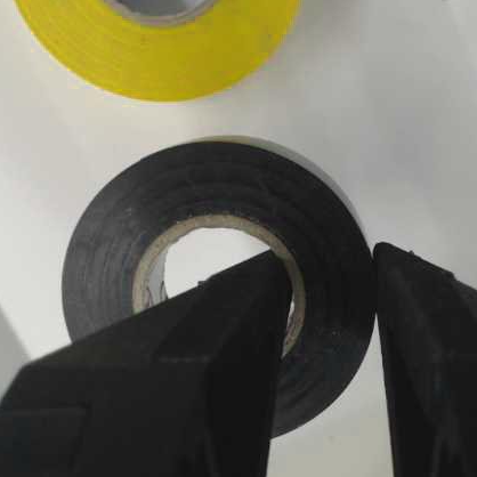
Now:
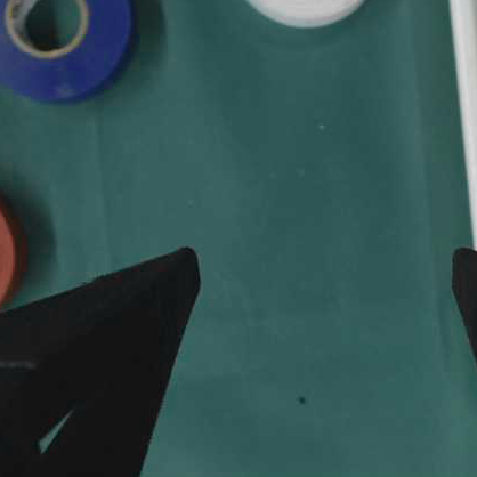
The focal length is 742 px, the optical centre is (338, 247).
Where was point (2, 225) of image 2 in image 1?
out of view
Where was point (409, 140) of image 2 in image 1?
out of view
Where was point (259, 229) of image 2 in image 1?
out of view
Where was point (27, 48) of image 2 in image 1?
out of view
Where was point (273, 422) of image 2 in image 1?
out of view
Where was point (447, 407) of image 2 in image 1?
out of view
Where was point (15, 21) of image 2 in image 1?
out of view
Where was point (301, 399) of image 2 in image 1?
out of view
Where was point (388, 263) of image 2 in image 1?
out of view
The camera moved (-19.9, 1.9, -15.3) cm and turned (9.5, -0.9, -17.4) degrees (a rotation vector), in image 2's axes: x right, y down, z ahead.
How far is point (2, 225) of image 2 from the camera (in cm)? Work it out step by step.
In image 1: out of view, so can't triangulate
Estimated depth ≈ 33.4 cm
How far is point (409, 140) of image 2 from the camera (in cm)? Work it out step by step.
In image 1: out of view, so can't triangulate
Estimated depth ≈ 36.0 cm
